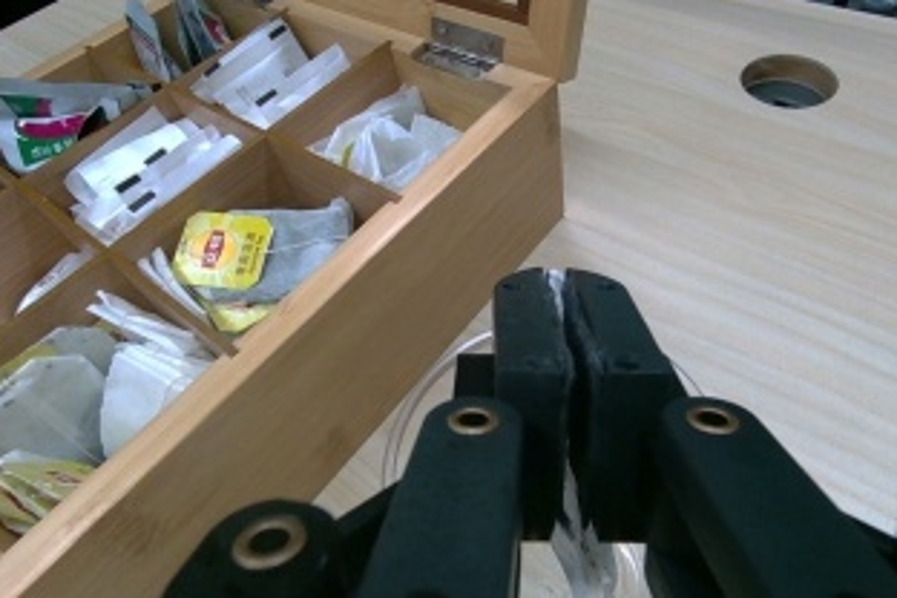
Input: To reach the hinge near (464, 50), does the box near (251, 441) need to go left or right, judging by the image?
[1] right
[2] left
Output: 1
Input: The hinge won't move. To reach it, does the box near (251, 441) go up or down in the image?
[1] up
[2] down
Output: 1
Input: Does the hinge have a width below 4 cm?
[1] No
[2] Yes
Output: 2
